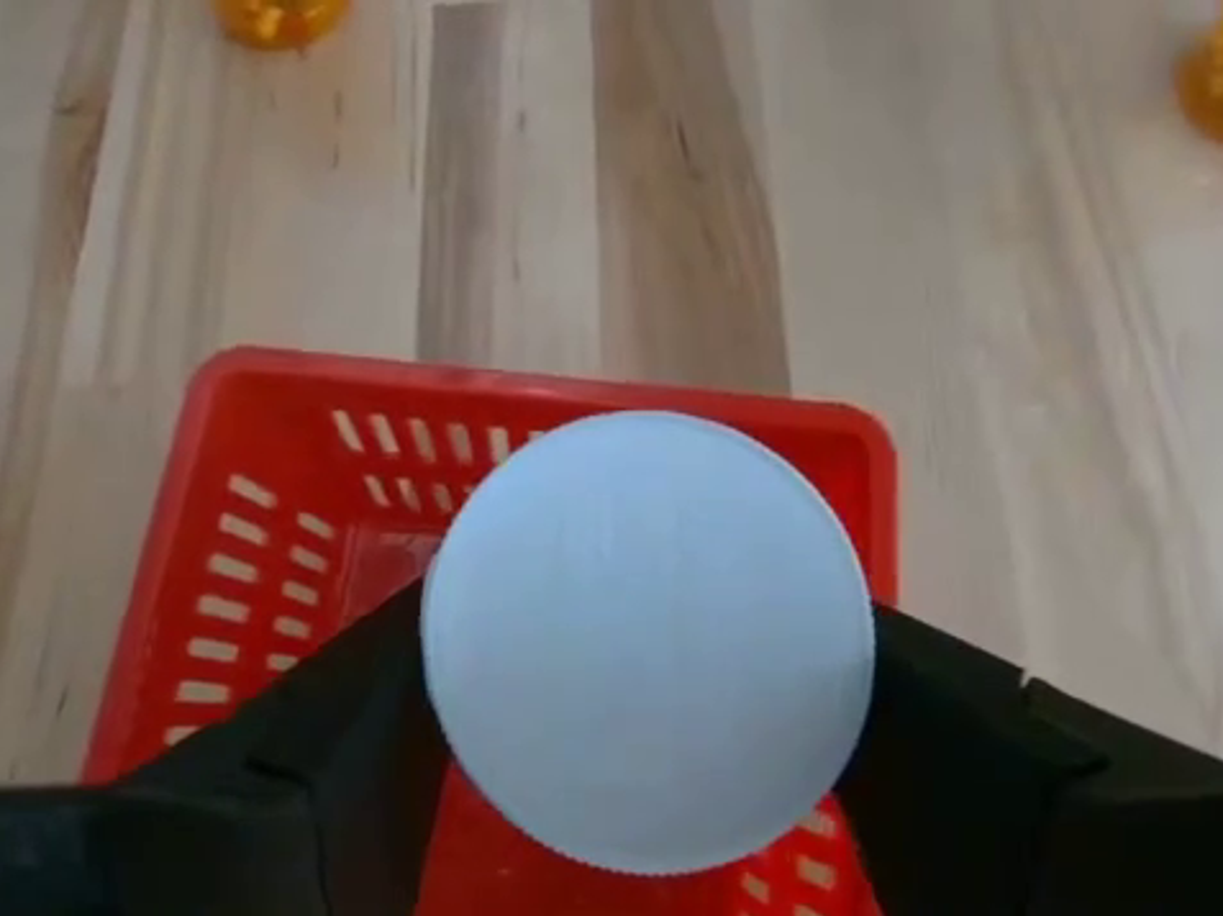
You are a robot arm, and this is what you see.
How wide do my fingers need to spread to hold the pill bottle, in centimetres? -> ~4.5 centimetres.
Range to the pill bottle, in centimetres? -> ~8.1 centimetres.
